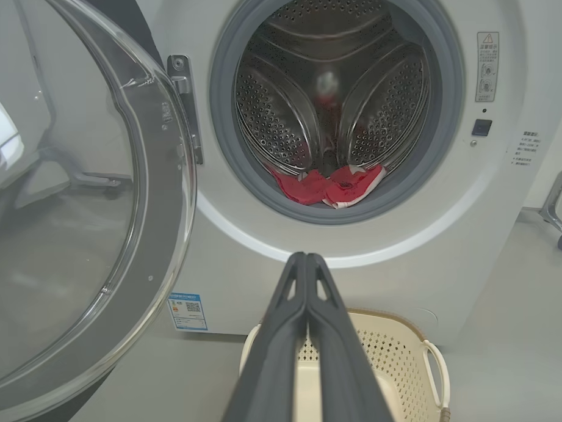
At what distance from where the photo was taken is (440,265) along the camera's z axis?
0.440 m

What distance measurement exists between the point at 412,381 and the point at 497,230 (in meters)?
0.260

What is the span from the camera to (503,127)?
1.110ft

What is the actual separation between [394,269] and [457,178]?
0.529 ft

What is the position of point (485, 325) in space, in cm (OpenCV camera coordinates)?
(42.6, 24.0, 59.4)

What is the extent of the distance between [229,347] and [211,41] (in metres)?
0.503

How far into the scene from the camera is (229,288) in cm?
50.2

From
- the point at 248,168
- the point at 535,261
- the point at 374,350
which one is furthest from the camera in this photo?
the point at 535,261

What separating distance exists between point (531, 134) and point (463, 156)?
7.7 cm

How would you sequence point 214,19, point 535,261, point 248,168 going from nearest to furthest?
point 214,19
point 248,168
point 535,261

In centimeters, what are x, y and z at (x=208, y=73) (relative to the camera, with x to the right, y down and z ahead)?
(-8.3, -15.8, 35.1)

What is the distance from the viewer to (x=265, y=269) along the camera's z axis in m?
0.472

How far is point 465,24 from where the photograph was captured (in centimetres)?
29.3

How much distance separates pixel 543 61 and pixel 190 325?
0.636 m

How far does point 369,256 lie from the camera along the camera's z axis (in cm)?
45.5

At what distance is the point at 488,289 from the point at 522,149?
47.6cm

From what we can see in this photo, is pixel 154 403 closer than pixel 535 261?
Yes

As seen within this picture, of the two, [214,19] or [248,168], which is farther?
[248,168]

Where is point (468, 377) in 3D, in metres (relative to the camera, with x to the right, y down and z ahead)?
(0.330, 0.293, 0.501)

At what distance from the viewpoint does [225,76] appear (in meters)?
0.353

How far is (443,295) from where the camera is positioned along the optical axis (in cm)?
47.1

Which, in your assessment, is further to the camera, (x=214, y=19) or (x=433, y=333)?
(x=433, y=333)

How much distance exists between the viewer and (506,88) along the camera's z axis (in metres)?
0.317
